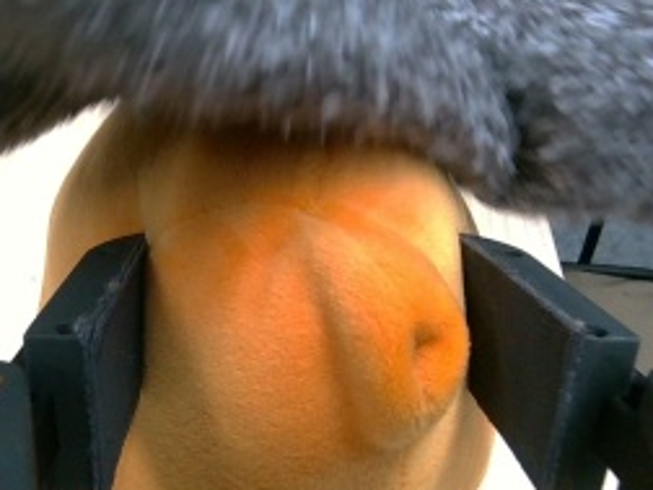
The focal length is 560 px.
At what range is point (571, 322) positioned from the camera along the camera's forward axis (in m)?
0.076

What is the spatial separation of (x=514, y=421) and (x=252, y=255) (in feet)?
0.151

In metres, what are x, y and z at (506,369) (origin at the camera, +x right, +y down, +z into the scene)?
(0.027, 0.019, 0.089)

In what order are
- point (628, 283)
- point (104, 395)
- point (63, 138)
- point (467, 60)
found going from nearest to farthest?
point (104, 395)
point (467, 60)
point (63, 138)
point (628, 283)

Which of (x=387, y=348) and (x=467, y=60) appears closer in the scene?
(x=387, y=348)

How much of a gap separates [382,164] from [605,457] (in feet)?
0.158

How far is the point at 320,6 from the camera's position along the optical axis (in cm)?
8.5

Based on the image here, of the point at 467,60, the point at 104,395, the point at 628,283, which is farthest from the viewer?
the point at 628,283

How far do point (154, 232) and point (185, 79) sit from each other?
25 millimetres

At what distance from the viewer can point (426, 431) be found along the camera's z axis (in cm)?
8.3

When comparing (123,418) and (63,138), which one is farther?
(63,138)

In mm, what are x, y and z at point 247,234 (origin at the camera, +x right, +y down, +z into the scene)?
(-12, -1, 80)

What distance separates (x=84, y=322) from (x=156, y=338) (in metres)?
0.019

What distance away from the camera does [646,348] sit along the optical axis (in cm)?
32.9

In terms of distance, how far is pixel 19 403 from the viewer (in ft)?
0.189

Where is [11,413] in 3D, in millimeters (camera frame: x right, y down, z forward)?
(-34, 18, 56)

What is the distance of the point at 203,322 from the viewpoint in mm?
79

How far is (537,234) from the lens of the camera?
24.1 centimetres

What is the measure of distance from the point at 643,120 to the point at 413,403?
6.3 centimetres

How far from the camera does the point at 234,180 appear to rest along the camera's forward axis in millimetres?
83

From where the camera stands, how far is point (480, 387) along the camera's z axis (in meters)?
0.096

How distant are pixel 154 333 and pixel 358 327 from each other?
32 mm
